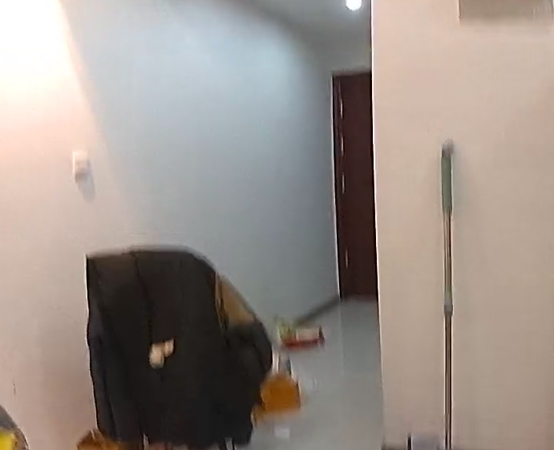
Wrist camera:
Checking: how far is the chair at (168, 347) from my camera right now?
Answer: Around 1515mm.
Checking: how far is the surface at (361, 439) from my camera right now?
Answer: Around 1940mm.
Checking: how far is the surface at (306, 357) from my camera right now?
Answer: Around 3123mm.
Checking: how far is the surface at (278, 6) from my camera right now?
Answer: Around 3496mm.
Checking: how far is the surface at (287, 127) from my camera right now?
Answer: Around 3831mm.
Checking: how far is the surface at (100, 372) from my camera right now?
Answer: Around 1553mm.
